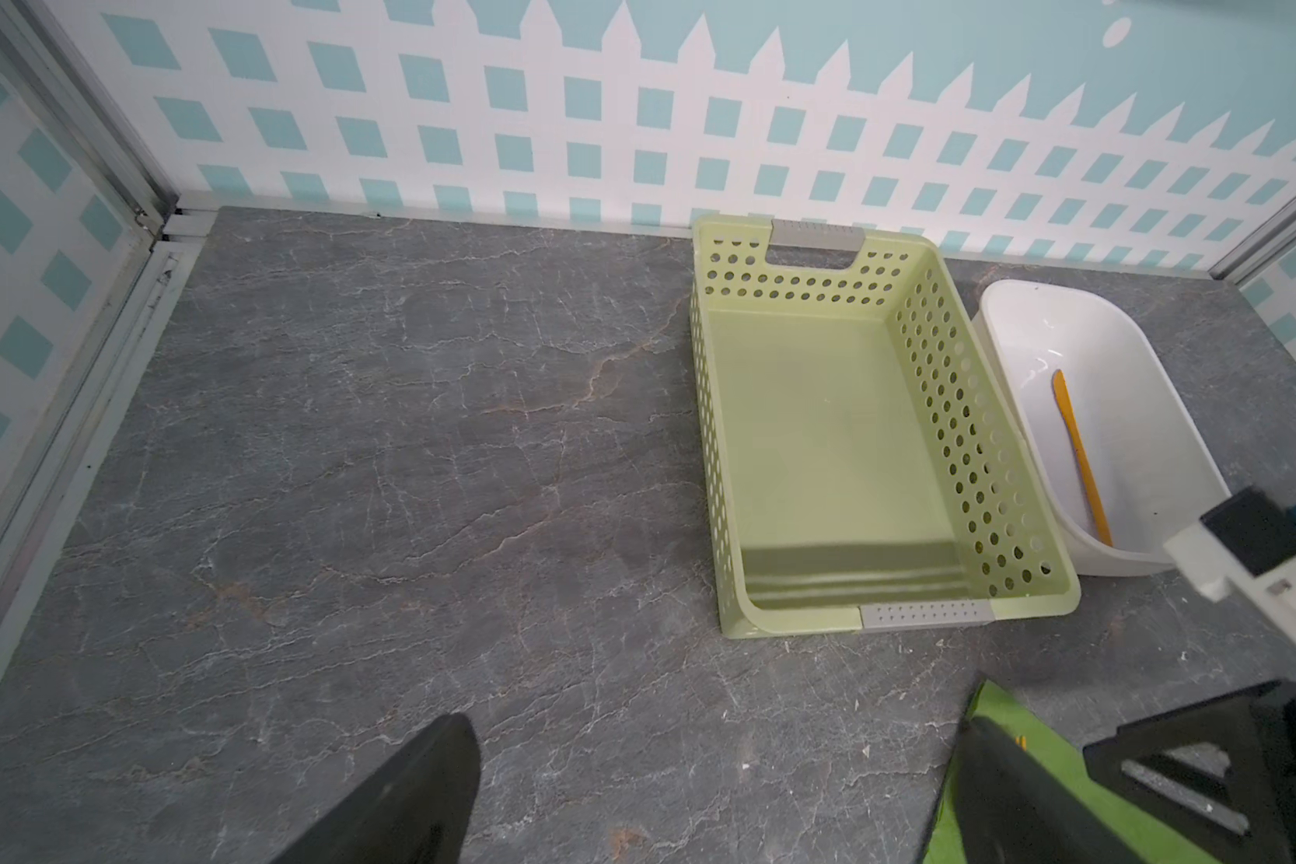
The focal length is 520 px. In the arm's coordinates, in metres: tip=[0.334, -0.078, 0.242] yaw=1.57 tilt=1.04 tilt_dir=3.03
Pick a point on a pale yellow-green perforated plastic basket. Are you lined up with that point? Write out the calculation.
Pale yellow-green perforated plastic basket: pixel (882, 519)
Spot straight below the gripper: (629, 787)
Offset right in the image ≈ 0.177 m
Offset up in the image ≈ 0.161 m
Image right, in the arm's axes = (cos(yaw), sin(yaw)) = (cos(1.57), sin(1.57)) = (0.001, 1.000)
Image up, in the arm's axes = (-sin(yaw), cos(yaw)) = (-1.000, 0.001)
Move = offset right * image right + offset up * image up = 0.177 * (0.001, 1.000) + 0.161 * (-1.000, 0.001) = (-0.161, 0.177) m
New position = tip + move = (0.334, -0.078) + (-0.161, 0.177) = (0.173, 0.099) m
Distance to move = sqrt((-0.161)^2 + 0.177^2) = 0.239 m
Lined up (within 0.02 m)? 0.239 >= 0.02, so no
